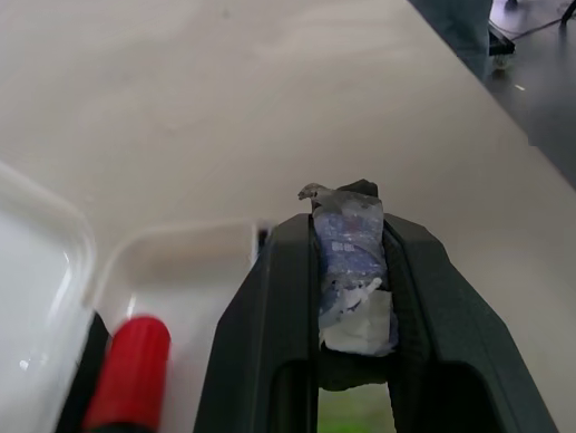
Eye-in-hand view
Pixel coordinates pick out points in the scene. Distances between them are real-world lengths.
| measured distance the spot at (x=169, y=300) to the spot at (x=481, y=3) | 874 millimeters |
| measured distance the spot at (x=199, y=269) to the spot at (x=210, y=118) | 108 millimeters |
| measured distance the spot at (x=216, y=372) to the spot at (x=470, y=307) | 38 millimeters |
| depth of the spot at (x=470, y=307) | 65 millimeters |
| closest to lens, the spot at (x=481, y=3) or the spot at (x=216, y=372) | the spot at (x=216, y=372) |
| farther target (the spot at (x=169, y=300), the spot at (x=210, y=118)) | the spot at (x=210, y=118) |
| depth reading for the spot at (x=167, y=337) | 132 millimeters |
